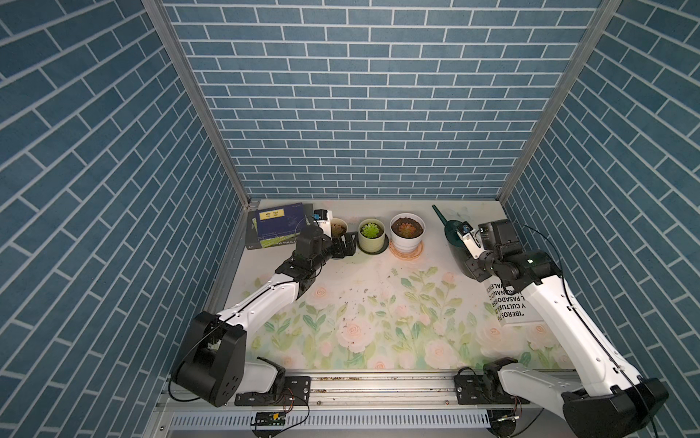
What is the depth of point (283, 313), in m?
0.898
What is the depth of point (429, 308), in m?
0.912
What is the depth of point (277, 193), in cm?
124.4
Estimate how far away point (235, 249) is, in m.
1.087
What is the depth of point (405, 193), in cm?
125.8
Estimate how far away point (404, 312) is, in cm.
90.5
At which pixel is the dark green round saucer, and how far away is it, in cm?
(386, 245), 106.1 cm
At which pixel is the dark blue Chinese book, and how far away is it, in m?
(273, 222), 1.050 m
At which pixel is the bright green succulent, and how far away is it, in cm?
(370, 230), 100.7 cm
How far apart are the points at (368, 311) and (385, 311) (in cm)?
5.8
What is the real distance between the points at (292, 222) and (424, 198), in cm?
62.0
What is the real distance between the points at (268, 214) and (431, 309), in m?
0.705
